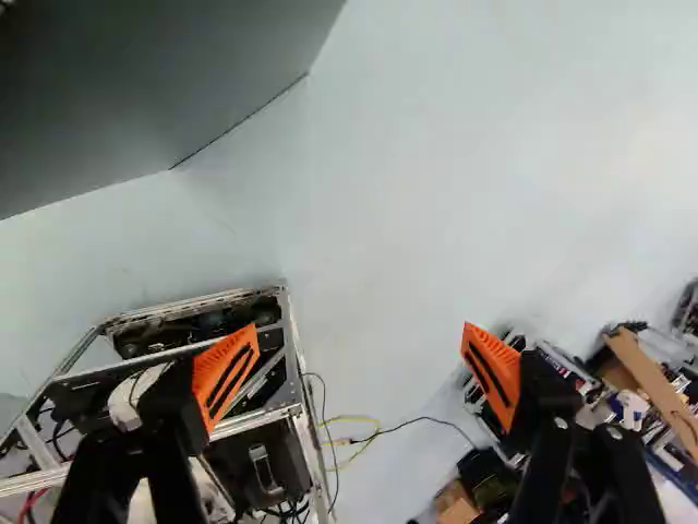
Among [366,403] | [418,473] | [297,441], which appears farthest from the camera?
[418,473]

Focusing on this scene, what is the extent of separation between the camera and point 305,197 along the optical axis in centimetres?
83.5

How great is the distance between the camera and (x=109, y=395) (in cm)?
52.3

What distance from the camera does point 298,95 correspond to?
71.6 cm

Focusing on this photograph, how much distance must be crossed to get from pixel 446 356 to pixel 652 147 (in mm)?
1405

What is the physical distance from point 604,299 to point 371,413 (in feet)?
5.206

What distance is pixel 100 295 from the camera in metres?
0.776

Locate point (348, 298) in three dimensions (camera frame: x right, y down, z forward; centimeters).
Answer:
(-4.6, 10.4, 104.6)

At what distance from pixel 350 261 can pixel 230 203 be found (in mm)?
437

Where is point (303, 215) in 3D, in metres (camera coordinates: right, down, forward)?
(-0.185, -0.188, 0.858)

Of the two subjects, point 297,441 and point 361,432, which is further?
point 361,432

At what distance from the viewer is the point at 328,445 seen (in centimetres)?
143.0

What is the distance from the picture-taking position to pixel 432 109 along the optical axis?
0.832 metres

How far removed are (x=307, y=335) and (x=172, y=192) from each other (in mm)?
666

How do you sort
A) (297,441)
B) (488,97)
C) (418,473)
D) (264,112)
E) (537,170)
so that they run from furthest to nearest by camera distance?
(418,473), (537,170), (488,97), (264,112), (297,441)

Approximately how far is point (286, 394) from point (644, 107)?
175.6 cm

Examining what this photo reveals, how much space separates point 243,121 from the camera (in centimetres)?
70.4

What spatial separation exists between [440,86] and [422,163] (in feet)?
0.739

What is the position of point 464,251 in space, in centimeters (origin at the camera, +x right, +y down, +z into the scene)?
(44.6, -9.0, 111.7)

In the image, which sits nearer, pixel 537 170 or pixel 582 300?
pixel 537 170

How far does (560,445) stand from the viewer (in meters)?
0.096

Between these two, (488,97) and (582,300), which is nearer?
(488,97)

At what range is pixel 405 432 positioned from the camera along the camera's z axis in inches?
62.65
